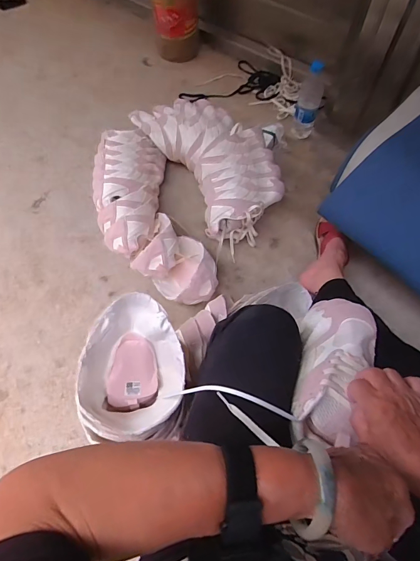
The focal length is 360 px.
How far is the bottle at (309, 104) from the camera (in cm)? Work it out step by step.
Endpoints: (319, 60), (299, 138)
Physical span ≈ 23.9 cm
Span in pixels = √((319 − 299)² + (138 − 60)²) = 81 px
Distance = focal length × physical span ÷ span in pixels = 360 × 23.9 ÷ 81 = 106.2 cm
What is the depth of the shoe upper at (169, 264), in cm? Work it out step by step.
Endpoints: (148, 243), (213, 294)
Physical span ≈ 20.3 cm
Span in pixels = √((213 − 148)² + (294 − 243)²) = 83 px
Distance = focal length × physical span ÷ span in pixels = 360 × 20.3 ÷ 83 = 88.0 cm
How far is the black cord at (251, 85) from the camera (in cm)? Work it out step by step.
Endpoints: (179, 98), (273, 96)
Physical span ≈ 32.3 cm
Span in pixels = √((273 − 179)² + (98 − 96)²) = 94 px
Distance = focal length × physical span ÷ span in pixels = 360 × 32.3 ÷ 94 = 123.7 cm
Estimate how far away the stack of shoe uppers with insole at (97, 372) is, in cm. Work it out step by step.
Endpoints: (132, 292), (132, 441)
Physical span ≈ 24.3 cm
Span in pixels = 441 − 292 = 149 px
Distance = focal length × physical span ÷ span in pixels = 360 × 24.3 ÷ 149 = 58.7 cm
